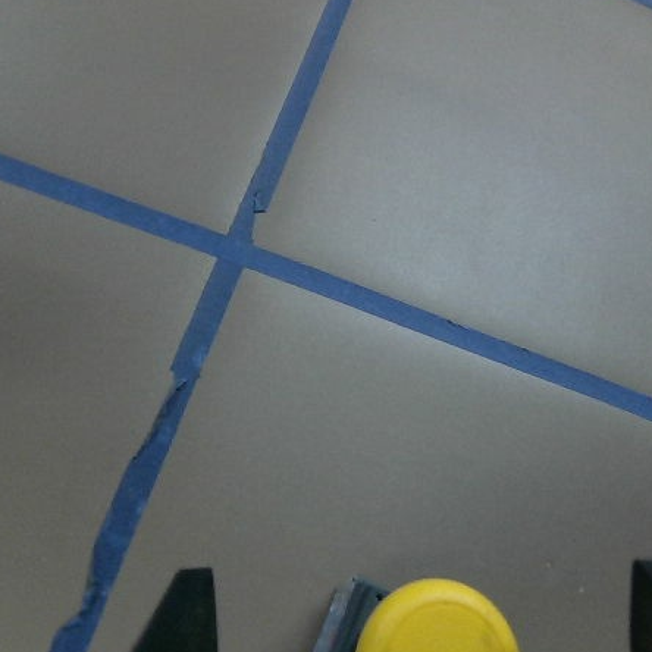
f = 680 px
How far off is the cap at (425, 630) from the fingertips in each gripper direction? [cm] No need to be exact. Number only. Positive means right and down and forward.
+0, +1, -1
